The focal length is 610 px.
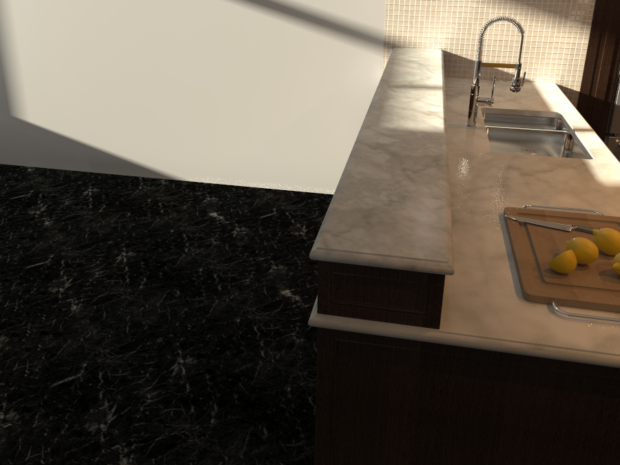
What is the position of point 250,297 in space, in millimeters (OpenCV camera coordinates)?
(-312, 339, 3231)

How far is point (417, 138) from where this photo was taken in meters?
2.17

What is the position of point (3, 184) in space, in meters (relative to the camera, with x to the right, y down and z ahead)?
(-2.31, -0.36, 4.53)

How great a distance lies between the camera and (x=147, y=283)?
10.9 feet

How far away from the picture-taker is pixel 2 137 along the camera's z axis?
4811 mm

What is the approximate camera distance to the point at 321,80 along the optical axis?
411cm

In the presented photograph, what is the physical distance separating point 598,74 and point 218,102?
253 cm

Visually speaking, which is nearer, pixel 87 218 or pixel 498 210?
pixel 498 210

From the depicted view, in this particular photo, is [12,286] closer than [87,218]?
Yes

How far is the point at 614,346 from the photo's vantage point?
1423 mm

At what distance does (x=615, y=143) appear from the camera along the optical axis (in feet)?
12.9

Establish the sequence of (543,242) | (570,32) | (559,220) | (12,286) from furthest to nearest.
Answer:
(570,32) > (12,286) > (559,220) > (543,242)

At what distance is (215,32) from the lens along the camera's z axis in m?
4.10

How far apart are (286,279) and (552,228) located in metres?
1.75

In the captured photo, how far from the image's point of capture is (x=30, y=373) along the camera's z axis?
2.68 meters

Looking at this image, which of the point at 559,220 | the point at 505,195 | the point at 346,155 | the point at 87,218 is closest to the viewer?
the point at 559,220

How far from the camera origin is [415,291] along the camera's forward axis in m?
1.45

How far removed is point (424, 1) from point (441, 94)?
4.21 ft

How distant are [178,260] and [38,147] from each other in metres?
2.05

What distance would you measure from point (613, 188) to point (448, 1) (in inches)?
77.3

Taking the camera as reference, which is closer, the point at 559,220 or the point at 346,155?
the point at 559,220

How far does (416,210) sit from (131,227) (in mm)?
2723

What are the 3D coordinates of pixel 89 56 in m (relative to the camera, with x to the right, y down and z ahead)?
(-1.63, -1.30, 4.36)
